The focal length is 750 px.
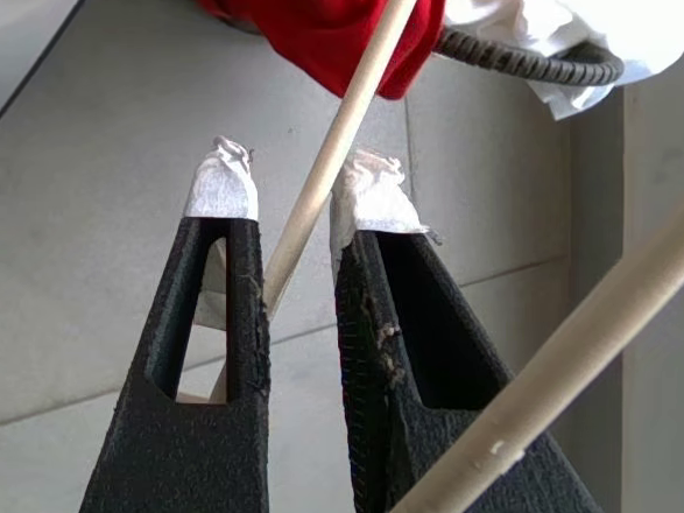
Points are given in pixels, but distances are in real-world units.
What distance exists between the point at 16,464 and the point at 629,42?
24.32 inches

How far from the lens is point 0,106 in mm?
420

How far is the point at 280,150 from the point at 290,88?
64 millimetres

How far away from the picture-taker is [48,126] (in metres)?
0.638

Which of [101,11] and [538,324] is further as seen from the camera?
[538,324]

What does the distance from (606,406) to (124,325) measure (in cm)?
62.0

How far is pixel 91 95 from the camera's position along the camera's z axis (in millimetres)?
651

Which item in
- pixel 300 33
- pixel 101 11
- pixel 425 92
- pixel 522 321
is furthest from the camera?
pixel 522 321

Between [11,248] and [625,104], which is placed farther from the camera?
[625,104]

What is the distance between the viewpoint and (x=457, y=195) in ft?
2.916

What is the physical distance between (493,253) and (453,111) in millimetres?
180

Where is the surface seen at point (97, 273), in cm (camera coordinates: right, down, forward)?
(-23.1, 1.6, 69.0)

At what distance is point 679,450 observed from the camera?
3.034ft

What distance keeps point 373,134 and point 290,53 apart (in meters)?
0.416

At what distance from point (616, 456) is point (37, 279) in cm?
74.0

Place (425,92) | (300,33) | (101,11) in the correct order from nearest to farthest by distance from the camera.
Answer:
(300,33)
(101,11)
(425,92)

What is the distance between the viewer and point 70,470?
721 mm

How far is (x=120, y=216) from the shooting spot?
27.16 inches

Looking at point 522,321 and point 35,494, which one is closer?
point 35,494

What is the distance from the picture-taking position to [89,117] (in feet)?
2.147

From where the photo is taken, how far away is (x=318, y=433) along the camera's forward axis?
87.0cm

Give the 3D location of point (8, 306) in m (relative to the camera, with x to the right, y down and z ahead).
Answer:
(-0.303, 0.046, 0.656)

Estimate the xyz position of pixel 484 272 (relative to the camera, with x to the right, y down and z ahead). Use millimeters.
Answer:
(162, 17, 932)
